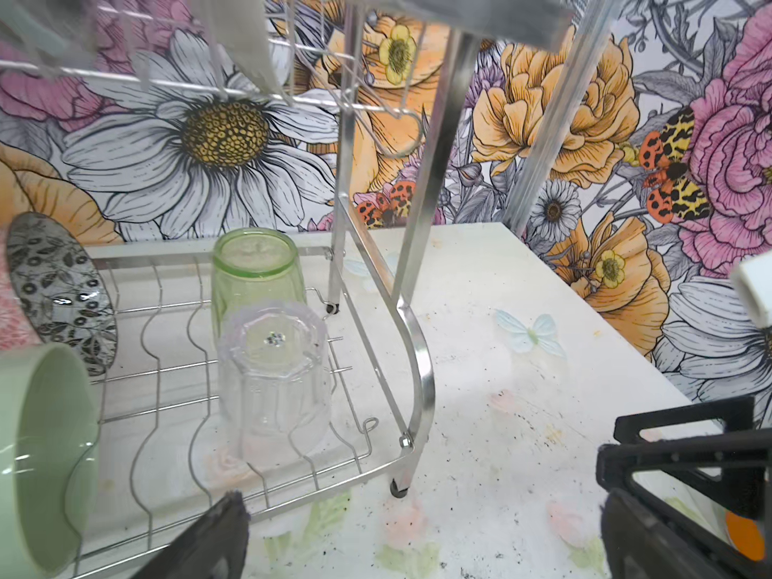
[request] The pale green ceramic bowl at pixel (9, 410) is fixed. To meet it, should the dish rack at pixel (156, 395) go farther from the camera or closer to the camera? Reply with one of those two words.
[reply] closer
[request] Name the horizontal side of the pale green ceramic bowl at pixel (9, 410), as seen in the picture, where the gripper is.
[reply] right
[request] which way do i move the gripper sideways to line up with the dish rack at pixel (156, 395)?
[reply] left
